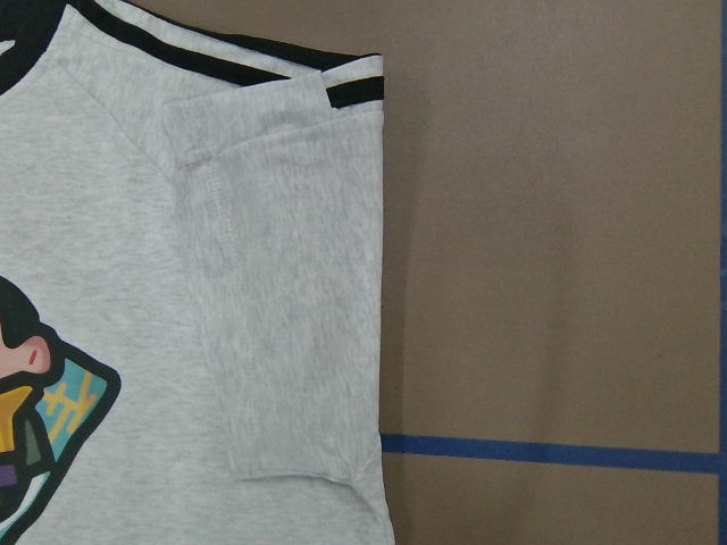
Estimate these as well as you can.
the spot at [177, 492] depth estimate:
0.286 meters.
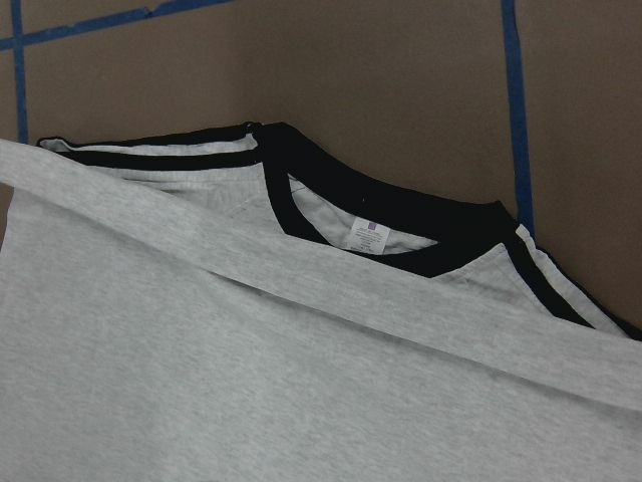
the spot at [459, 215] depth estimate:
0.310 meters.
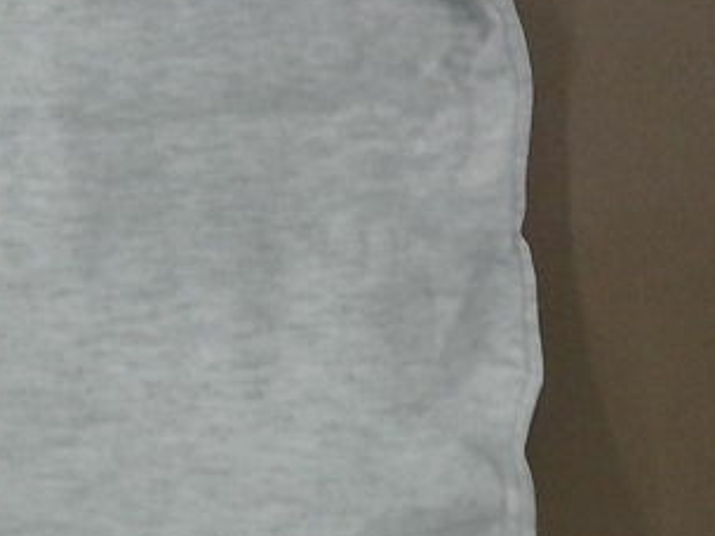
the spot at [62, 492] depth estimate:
0.268 meters.
